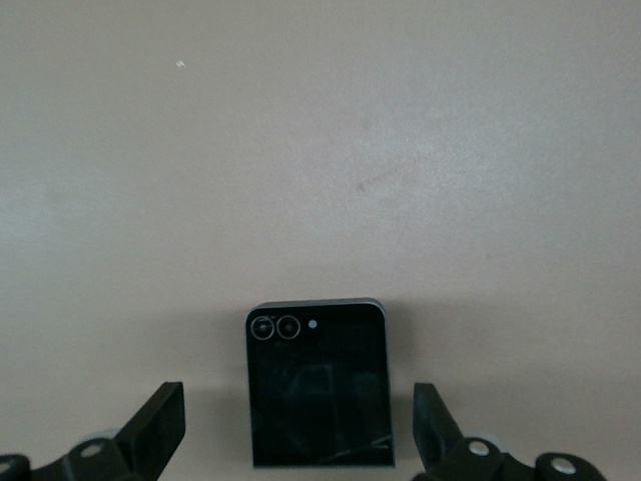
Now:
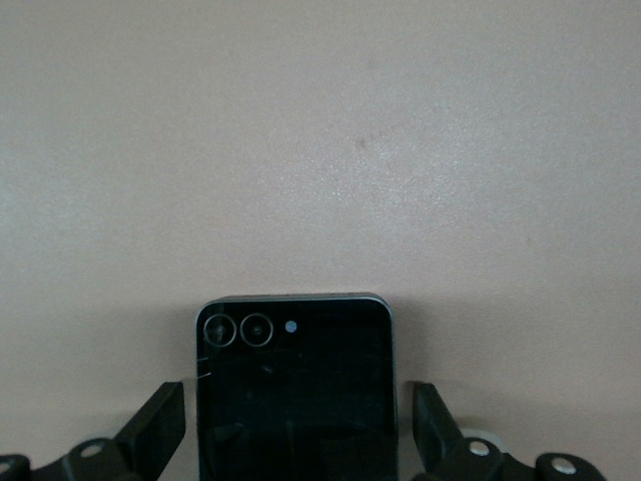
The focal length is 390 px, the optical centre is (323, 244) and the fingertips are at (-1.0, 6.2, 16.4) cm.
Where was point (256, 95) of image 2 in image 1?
[275, 152]
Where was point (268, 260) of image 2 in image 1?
[295, 275]
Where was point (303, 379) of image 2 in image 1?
[322, 361]
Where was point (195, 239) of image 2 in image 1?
[240, 261]
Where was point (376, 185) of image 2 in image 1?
[372, 218]
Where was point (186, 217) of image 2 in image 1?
[232, 245]
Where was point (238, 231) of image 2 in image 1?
[272, 254]
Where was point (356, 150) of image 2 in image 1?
[356, 192]
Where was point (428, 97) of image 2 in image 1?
[409, 150]
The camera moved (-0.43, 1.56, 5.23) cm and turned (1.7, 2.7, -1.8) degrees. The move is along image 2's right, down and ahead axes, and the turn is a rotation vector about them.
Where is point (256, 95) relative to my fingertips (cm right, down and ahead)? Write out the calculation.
Same point in image 1: (275, 152)
Lens distortion: small
Without the rotation = (275, 152) rotated by (-1.7, -2.7, 1.8) degrees = (259, 162)
Shift in y = 162 − 95 = 67 px
Pixels from centre = 162 − 244 = -82 px
Depth = (focal length × move down − pixels from centre × move ahead) / shift = (390 × 1.56 − (-82) × 5.23) / 67 = (608.4 − (-428.86)) / 67 = 1037.26 / 67 = 15.5 cm
Right of the camera = (x − centre x) × depth / focal length = (256 − 323) × 15.5 / 390 = -2.7 cm
Down from the camera = (y − centre y) × depth / focal length = (95 − 244) × 15.5 / 390 = -5.9 cm
From the fingertips = (right, down, depth) − fingertips = (-2.7, -5.9, 15.5) − (-1.0, 6.2, 16.4) = (-1.7, -12.1, -0.9) cm
Would the fingertips close on that exact spot? no
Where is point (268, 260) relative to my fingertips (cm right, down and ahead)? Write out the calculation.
Same point in image 1: (295, 275)
Lens distortion: small
Without the rotation = (295, 275) rotated by (-1.7, -2.7, 1.8) degrees = (275, 286)
Shift in y = 286 − 260 = 26 px
Pixels from centre = 286 − 244 = 42 px
Depth = (focal length × move down − pixels from centre × move ahead) / shift = (390 × 1.56 − 42 × 5.23) / 26 = (608.4 − 219.66) / 26 = 388.74 / 26 = 15.0 cm
Right of the camera = (x − centre x) × depth / focal length = (268 − 323) × 15.0 / 390 = -2.1 cm
Down from the camera = (y − centre y) × depth / focal length = (260 − 244) × 15.0 / 390 = 0.6 cm
From the fingertips = (right, down, depth) − fingertips = (-2.1, 0.6, 15.0) − (-1.0, 6.2, 16.4) = (-1.1, -5.6, -1.4) cm
Would the fingertips close on that exact spot? no
